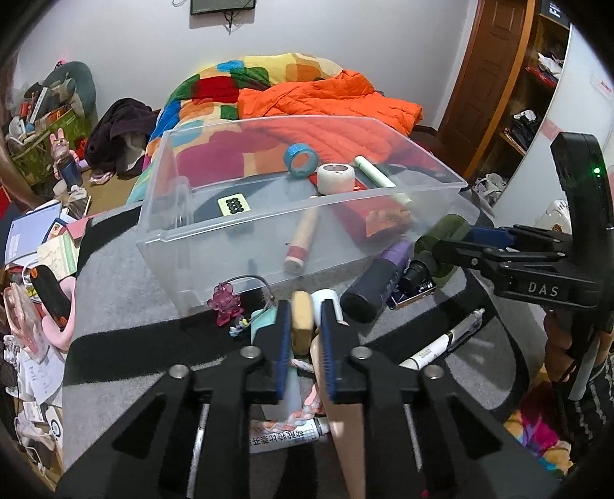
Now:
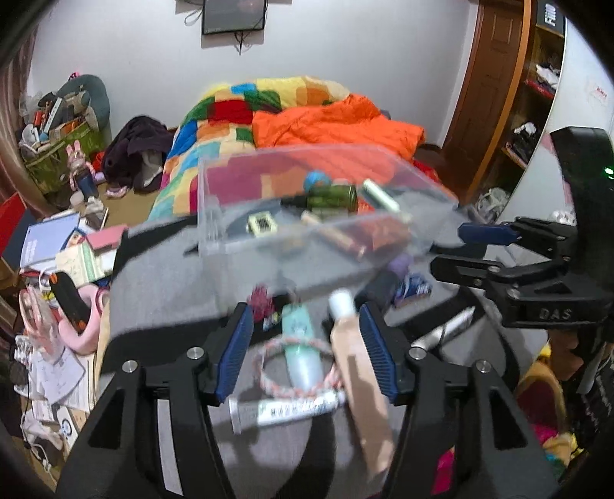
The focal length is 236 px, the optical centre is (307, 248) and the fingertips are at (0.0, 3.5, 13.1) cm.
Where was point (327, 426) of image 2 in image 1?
[307, 458]
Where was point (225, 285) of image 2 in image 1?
[182, 279]
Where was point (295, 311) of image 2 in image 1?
[268, 312]
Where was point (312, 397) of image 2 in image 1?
[289, 428]
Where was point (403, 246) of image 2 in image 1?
[402, 232]
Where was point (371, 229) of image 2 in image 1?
[364, 212]
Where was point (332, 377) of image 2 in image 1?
[314, 401]
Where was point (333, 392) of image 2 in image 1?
[313, 420]
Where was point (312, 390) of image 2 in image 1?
[289, 419]
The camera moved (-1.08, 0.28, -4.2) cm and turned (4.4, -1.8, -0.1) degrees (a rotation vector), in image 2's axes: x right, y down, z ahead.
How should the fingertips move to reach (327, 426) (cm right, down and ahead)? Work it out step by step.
Same point in image 1: (307, 458)
Lens distortion: too large to triangulate
Estimated depth: about 12.7 cm
Right of the camera: about 1.4 cm
Down from the camera: about 12.2 cm
Offset = (right, down, depth) - fingertips = (1.4, 12.2, 12.7) - (0.0, 3.5, 13.1) = (1.4, 8.7, -0.4) cm
Between the fingers? no
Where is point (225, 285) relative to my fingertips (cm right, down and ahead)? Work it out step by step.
Same point in image 1: (182, 279)
Lens distortion: too large to triangulate
Estimated depth: about 16.6 cm
Right of the camera: about -6.1 cm
Down from the camera: about 2.7 cm
Offset = (right, down, depth) - fingertips = (-6.1, 2.7, 16.6) - (0.0, 3.5, 13.1) = (-6.1, -0.8, 3.5) cm
Between the fingers? no
